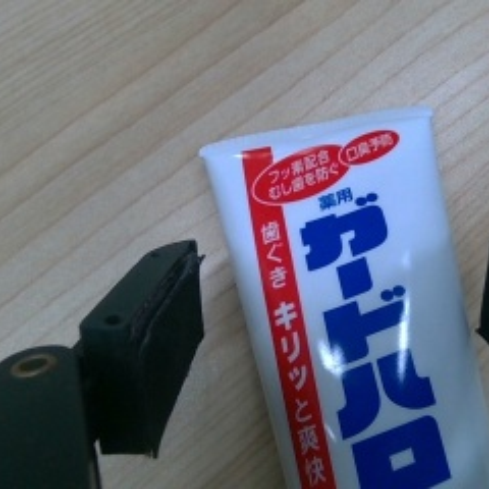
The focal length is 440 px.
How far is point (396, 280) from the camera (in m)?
0.10
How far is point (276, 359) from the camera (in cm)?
9.9
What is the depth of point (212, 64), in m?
0.13
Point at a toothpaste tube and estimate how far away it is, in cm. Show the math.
Location: (329, 192)
Edge pixels: (250, 333), (461, 294)
Span in pixels = √((461 − 250)² + (333 − 294)²) = 215 px
True span ≈ 4.7 cm
Depth = focal length × true span / span in pixels = 440 × 4.7 / 215 = 9.6 cm
